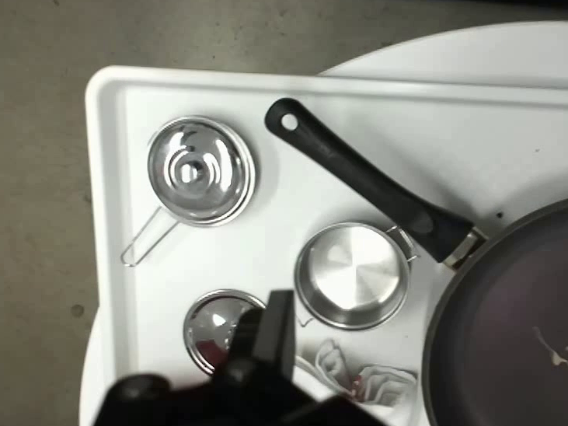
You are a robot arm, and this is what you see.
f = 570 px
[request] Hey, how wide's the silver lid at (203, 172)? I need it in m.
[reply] 0.096 m
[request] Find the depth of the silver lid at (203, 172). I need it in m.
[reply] 0.494 m
